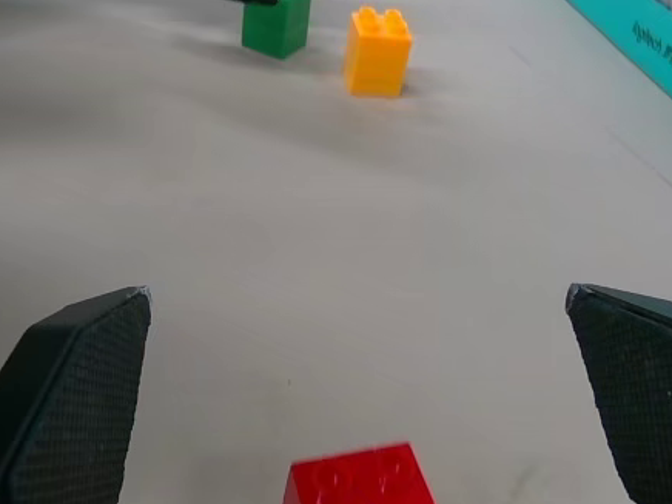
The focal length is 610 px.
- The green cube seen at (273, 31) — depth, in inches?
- Roughly 13.6 inches.
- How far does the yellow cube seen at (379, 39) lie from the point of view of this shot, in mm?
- It's roughly 321 millimeters from the lens.
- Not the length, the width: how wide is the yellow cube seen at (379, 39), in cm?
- That'd be about 3.3 centimeters.
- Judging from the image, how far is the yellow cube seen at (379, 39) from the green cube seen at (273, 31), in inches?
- It's about 2.5 inches.
